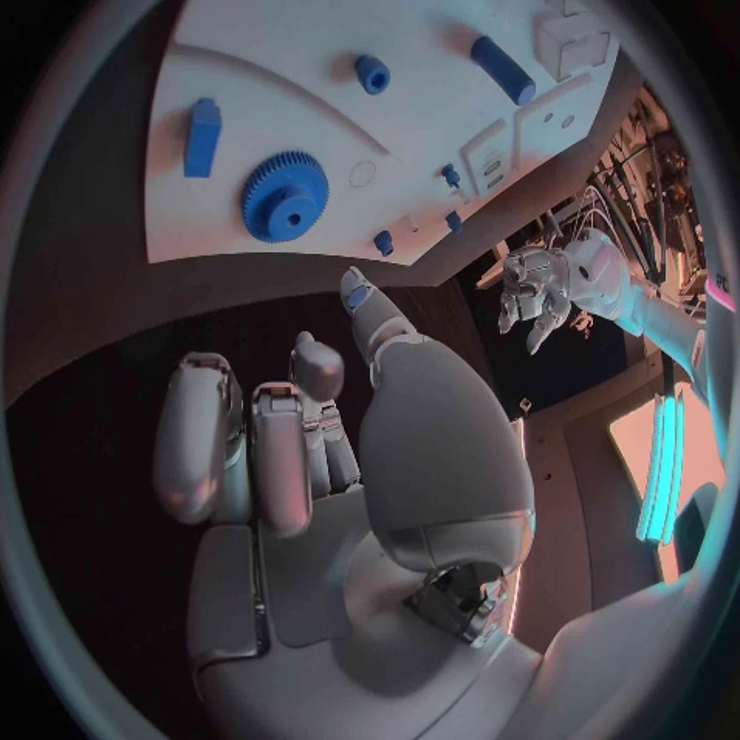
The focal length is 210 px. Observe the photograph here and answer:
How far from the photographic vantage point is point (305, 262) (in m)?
0.212

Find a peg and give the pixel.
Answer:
(372, 73)

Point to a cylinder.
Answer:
(500, 68)

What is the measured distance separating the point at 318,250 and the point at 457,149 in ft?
0.525

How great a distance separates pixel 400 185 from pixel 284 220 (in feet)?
0.381

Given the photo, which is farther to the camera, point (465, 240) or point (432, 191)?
point (465, 240)

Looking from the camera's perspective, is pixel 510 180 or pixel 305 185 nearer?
pixel 305 185

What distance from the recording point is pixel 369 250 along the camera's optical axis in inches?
9.97

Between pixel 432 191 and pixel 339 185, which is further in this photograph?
pixel 432 191

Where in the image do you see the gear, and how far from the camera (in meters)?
[282,194], 0.098 meters

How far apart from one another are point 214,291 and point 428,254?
14.63 inches

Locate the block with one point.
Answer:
(203, 137)

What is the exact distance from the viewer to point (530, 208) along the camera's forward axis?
361 millimetres

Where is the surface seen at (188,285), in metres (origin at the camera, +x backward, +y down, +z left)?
(-0.127, -0.056, 0.150)

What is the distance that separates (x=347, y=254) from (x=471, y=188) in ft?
0.582

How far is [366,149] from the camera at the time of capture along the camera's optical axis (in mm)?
114

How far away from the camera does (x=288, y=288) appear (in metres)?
0.243

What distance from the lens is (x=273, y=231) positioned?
0.365 ft

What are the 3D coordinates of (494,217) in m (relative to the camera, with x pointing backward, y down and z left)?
(-0.344, -0.252, -0.259)

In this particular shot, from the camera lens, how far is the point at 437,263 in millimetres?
478

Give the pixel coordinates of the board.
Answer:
(307, 92)

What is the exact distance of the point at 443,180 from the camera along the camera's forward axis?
0.594 ft
